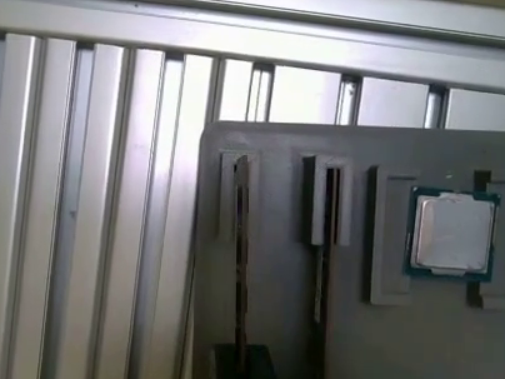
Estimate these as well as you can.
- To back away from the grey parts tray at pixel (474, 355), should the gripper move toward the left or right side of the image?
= left
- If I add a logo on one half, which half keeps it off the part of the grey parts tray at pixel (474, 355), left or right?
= left
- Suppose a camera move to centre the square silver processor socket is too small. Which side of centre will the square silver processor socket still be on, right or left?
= right
